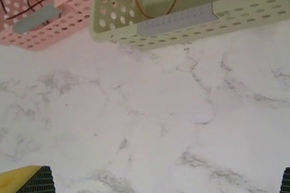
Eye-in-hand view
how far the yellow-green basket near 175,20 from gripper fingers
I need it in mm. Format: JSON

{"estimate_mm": 227}

